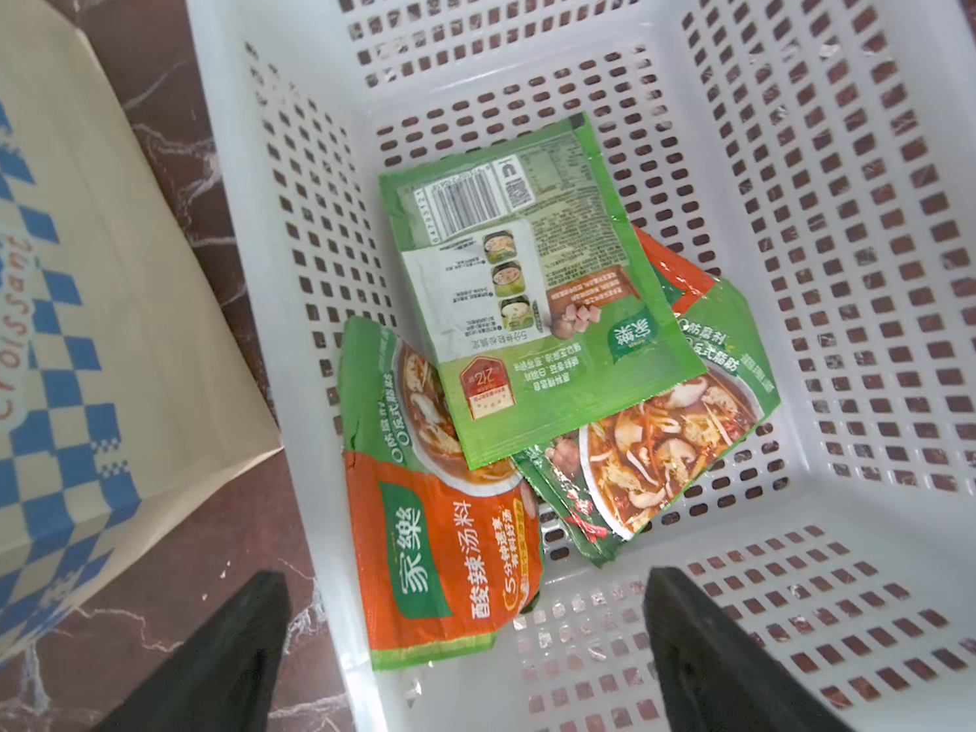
(1) In the image from the wrist camera, what shift lines the gripper up on the white basket at [777, 82]? (in inches)
Solution: Translate 6.0 inches right and 3.8 inches up.
(2) How far is the white basket at [777, 82] from where the picture was taken? (in inches)
Solution: 8.4 inches, roughly.
